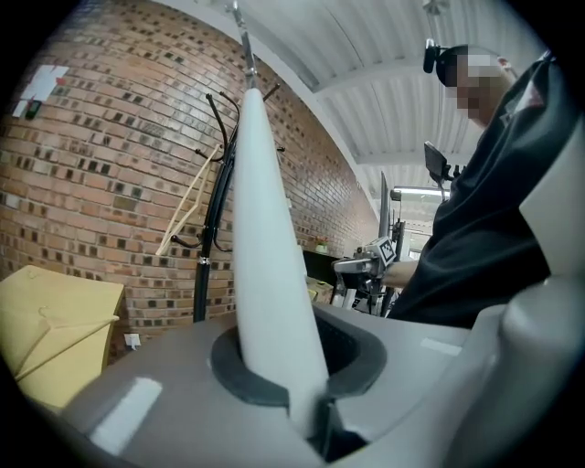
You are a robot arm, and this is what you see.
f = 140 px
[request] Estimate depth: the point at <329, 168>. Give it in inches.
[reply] 62.4
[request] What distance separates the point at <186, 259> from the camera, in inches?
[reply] 24.4
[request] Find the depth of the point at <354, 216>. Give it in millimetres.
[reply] 2509
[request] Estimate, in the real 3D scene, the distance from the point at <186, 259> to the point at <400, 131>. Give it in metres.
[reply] 2.860
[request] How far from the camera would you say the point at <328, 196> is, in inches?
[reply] 64.7
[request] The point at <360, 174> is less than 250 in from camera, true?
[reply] yep
